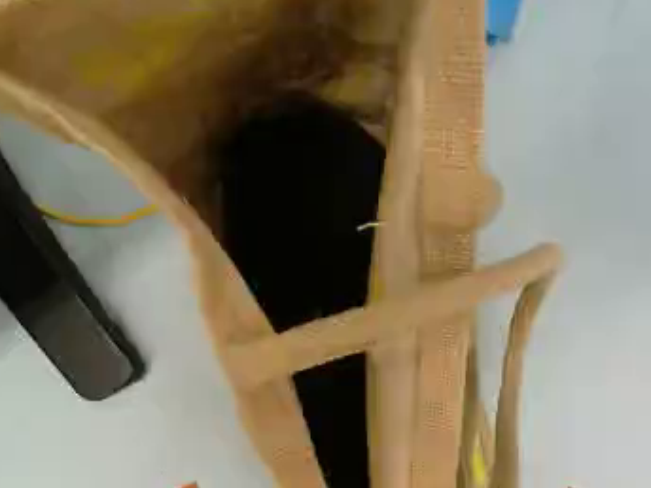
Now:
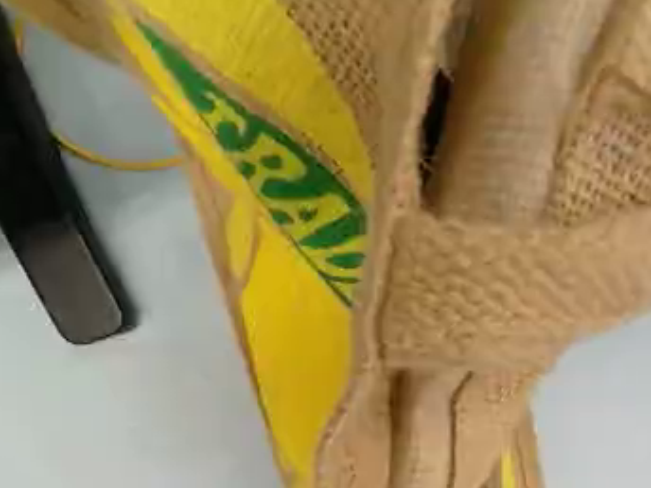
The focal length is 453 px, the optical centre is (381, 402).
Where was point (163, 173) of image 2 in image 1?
[145, 221]
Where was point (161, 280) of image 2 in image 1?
[162, 325]
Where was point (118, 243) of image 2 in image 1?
[116, 297]
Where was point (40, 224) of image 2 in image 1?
[41, 294]
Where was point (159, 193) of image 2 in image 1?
[145, 242]
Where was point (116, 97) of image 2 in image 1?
[88, 159]
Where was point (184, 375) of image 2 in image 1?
[200, 411]
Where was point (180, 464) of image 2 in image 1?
out of view
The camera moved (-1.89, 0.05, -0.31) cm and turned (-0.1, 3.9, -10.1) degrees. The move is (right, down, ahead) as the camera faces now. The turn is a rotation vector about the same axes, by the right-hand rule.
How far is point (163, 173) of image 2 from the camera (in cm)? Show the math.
Same point in image 1: (145, 221)
Lens distortion: small
With the camera's turn undone = (145, 221) rotated by (0.1, -3.9, 10.1) degrees = (142, 171)
Disparity in x = 142 − 163 = -21 px
Pixels from centre = 142 − 381 = -239 px
Depth = (focal length × move right − pixels from centre × move ahead) ÷ disparity = (453 × (-1.89) − (-239) × (-0.31)) ÷ (-21) = (-856.17 − 74.09) ÷ (-21) = -930.26 ÷ (-21) = 44.3 cm
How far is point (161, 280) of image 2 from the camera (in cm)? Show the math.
Same point in image 1: (162, 325)
Lens distortion: small
With the camera's turn undone = (162, 325) rotated by (0.1, -3.9, 10.1) degrees = (141, 280)
Disparity in x = 141 − 161 = -20 px
Pixels from centre = 141 − 381 = -240 px
Depth = (focal length × move right − pixels from centre × move ahead) ÷ disparity = (453 × (-1.89) − (-240) × (-0.31)) ÷ (-20) = (-856.17 − 74.4) ÷ (-20) = -930.57 ÷ (-20) = 46.5 cm
